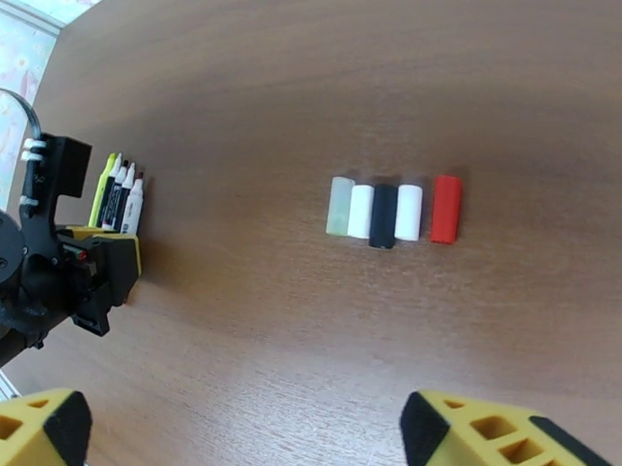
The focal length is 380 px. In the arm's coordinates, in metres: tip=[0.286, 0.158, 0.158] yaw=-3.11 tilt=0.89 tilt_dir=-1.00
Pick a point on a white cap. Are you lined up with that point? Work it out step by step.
White cap: at (410, 196)
Spot straight below the gripper: (391, 351)
Gap right in the picture ≈ 0.021 m
Gap up in the picture ≈ 0.090 m
Picture right, in the arm's axes = (cos(yaw), sin(yaw)) = (cos(-3.11), sin(-3.11)) = (-1.000, -0.032)
Picture up, in the arm's axes = (-sin(yaw), cos(yaw)) = (0.032, -1.000)
Move = gap right × picture right + gap up × picture up = 0.021 × (-1.000, -0.032) + 0.090 × (0.032, -1.000) = (-0.018, -0.091) m
Target = tip + move = (0.286, 0.158) + (-0.018, -0.091) = (0.268, 0.067) m
Distance to move = √((-0.018)² + (-0.091)²) = 0.093 m
Lined up (within 0.02 m)? 0.093 ≥ 0.02, so no
